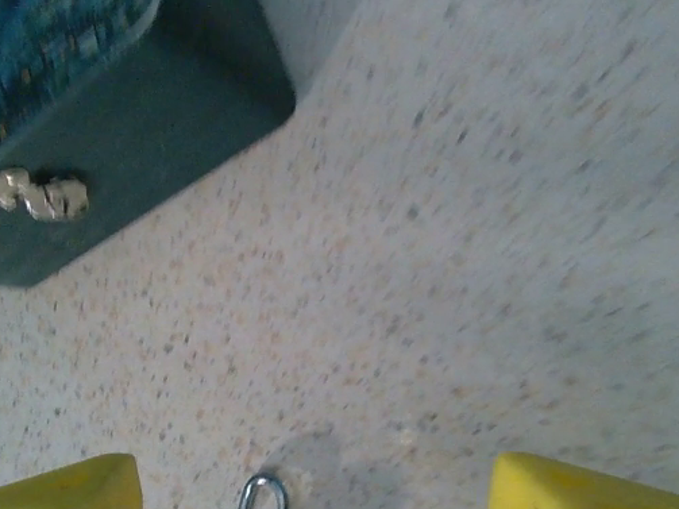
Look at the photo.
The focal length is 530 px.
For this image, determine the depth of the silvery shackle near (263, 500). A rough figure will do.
18 centimeters
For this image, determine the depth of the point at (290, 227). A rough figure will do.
19 centimeters
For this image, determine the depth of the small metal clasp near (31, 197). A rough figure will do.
17 centimeters
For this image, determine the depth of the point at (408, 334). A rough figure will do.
17 centimeters
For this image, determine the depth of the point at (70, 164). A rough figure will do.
17 centimeters
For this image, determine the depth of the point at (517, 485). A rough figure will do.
8 centimeters
